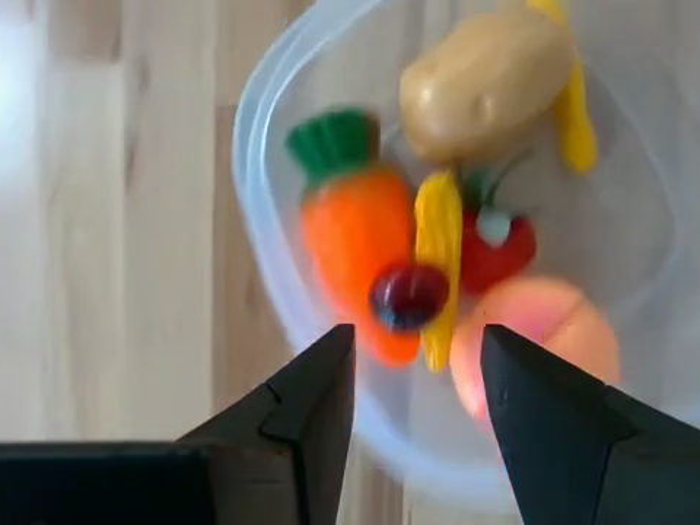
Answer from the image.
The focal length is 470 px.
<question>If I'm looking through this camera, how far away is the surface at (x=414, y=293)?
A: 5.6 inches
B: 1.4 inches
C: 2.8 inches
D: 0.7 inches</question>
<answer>A</answer>
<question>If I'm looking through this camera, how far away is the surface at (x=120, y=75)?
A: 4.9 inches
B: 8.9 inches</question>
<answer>B</answer>
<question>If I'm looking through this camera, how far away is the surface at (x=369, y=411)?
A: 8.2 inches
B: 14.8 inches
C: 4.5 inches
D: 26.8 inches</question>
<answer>A</answer>
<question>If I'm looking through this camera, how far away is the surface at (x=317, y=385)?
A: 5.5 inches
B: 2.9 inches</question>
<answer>B</answer>
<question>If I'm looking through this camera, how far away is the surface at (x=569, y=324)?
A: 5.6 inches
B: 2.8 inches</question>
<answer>A</answer>
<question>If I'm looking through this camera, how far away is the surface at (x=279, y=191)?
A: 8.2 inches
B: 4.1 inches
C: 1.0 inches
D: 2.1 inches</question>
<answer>A</answer>
